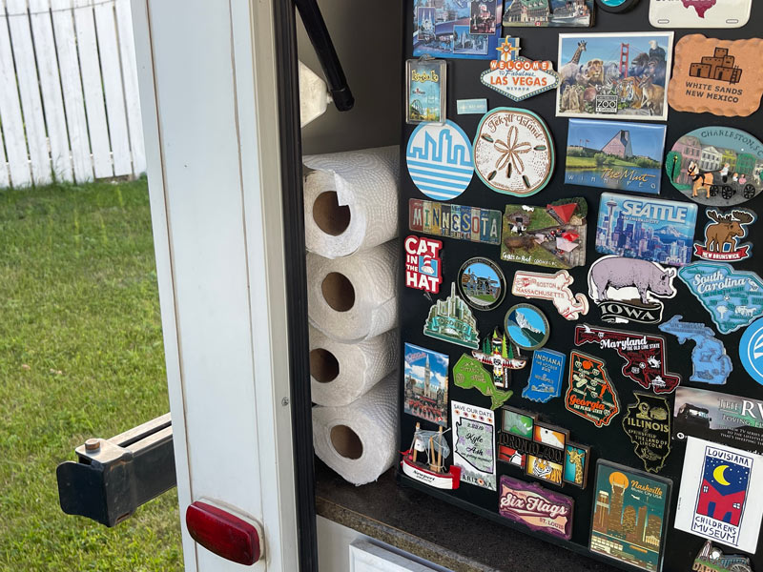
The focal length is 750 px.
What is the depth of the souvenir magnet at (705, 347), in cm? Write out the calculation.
Edge pixels: (679, 315), (719, 385)
Physical span ≈ 8.6 cm
Apparent span = √((719 - 679)² + (385 - 315)²) = 81 px
Distance = focal length × physical span / apparent span = 750 × 8.6 / 81 = 79.6 cm
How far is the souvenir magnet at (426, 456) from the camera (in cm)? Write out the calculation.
Edge pixels: (439, 426), (439, 489)
Physical span ≈ 9.0 cm
Apparent span = 489 - 426 = 63 px
Distance = focal length × physical span / apparent span = 750 × 9.0 / 63 = 107.1 cm
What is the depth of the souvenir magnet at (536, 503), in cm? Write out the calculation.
Edge pixels: (498, 497), (572, 518)
Physical span ≈ 9.9 cm
Apparent span = √((572 - 498)² + (518 - 497)²) = 77 px
Distance = focal length × physical span / apparent span = 750 × 9.9 / 77 = 96.4 cm
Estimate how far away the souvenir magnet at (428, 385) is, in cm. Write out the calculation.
Edge pixels: (426, 348), (426, 421)
Physical span ≈ 10.0 cm
Apparent span = 421 - 348 = 73 px
Distance = focal length × physical span / apparent span = 750 × 10.0 / 73 = 102.7 cm
